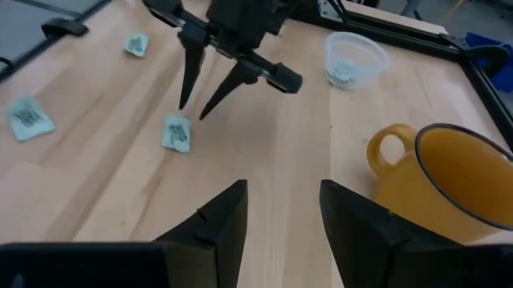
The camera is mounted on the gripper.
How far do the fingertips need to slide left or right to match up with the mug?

right: 21.9 centimeters

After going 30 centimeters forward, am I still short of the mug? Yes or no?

no

